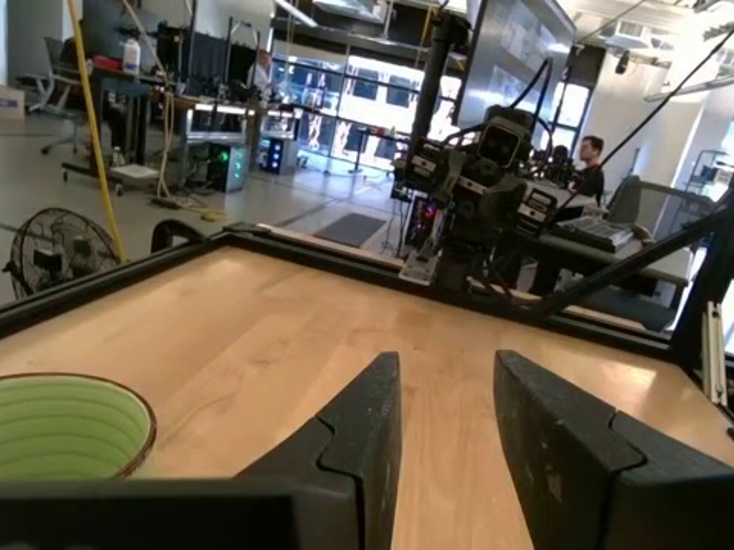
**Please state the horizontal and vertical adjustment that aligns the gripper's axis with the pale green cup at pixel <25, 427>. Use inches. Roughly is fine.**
left: 7, down: 3

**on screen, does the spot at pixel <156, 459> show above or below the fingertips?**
below

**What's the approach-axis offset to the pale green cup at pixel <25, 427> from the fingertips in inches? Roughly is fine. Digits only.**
3

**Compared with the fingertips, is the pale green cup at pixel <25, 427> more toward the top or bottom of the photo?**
bottom

